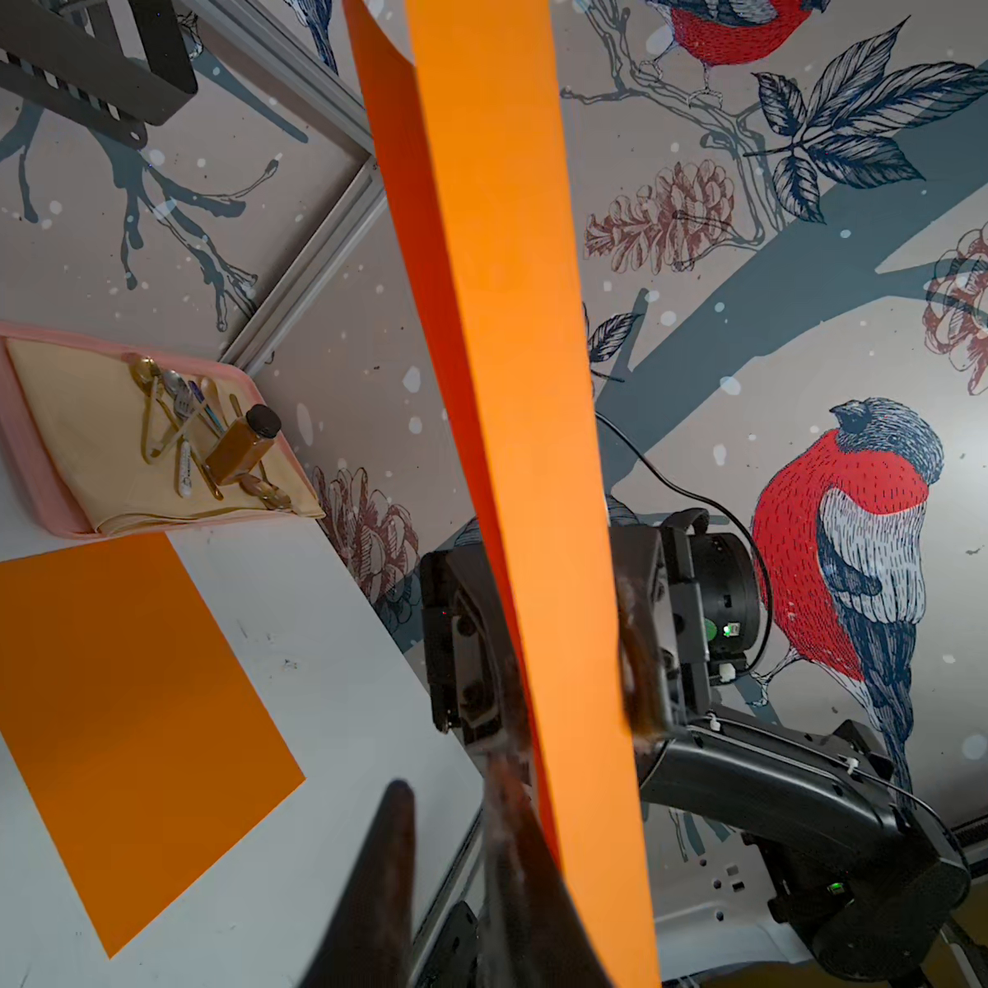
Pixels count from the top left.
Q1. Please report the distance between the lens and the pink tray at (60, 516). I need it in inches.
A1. About 20.9 in from the camera.

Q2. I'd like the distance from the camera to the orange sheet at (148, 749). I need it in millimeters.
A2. About 470 mm.

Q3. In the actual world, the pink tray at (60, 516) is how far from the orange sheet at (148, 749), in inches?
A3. Looks like 8.8 in.

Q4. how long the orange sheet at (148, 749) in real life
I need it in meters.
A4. My estimate is 0.291 m.

